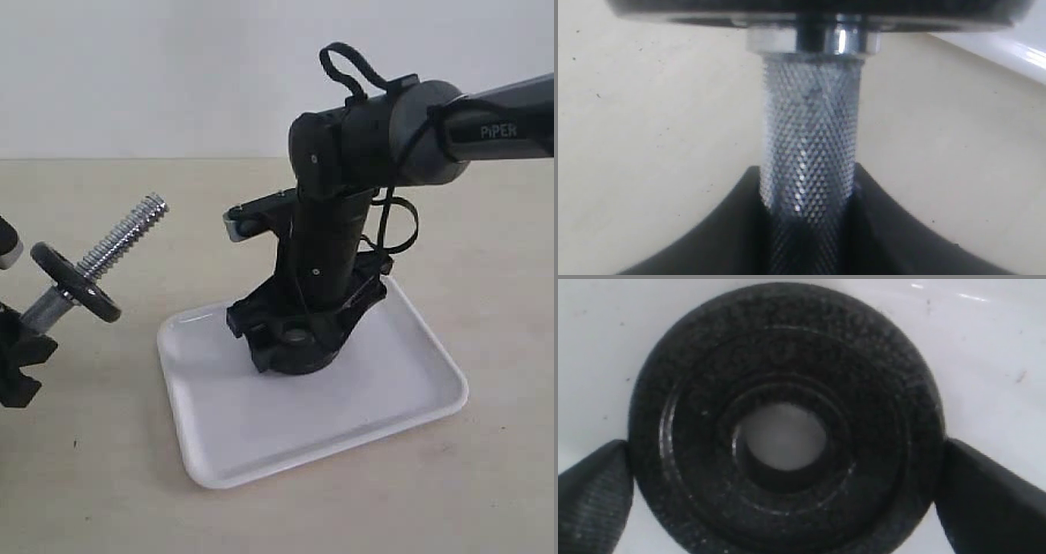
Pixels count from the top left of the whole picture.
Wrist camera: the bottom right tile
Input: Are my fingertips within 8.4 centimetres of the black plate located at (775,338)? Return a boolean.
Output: True
